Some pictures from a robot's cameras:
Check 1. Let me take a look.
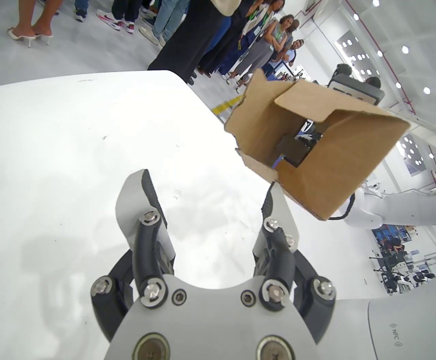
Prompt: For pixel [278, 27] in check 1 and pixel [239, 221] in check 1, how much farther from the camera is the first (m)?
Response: Subtracting the depth of pixel [239, 221] in check 1 from that of pixel [278, 27] in check 1 gives 2.11 m.

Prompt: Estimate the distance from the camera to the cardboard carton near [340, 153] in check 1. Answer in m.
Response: Judging by eye, the cardboard carton near [340, 153] in check 1 is 0.11 m from the camera.

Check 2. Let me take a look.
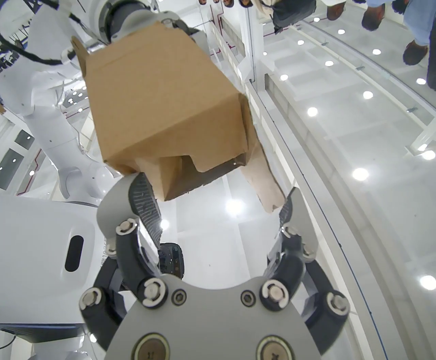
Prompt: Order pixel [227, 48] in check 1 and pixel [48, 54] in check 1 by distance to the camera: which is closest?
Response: In the comparison between pixel [227, 48] in check 1 and pixel [48, 54] in check 1, the closer to the camera is pixel [48, 54] in check 1.

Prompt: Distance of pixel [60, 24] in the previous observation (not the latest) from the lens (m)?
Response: The camera's distance to pixel [60, 24] in the previous observation (not the latest) comes out to 1.22 m.

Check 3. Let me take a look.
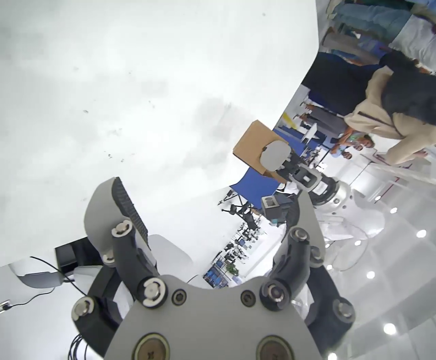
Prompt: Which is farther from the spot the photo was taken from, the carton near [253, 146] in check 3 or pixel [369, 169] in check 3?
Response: Between the carton near [253, 146] in check 3 and pixel [369, 169] in check 3, the more distant from the lens is pixel [369, 169] in check 3.

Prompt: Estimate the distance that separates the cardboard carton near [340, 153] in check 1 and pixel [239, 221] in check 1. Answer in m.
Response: The actual distance between the cardboard carton near [340, 153] in check 1 and pixel [239, 221] in check 1 is close to 0.33 m.

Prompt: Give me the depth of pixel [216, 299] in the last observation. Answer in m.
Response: From the lens, pixel [216, 299] in the last observation is about 0.06 m away.

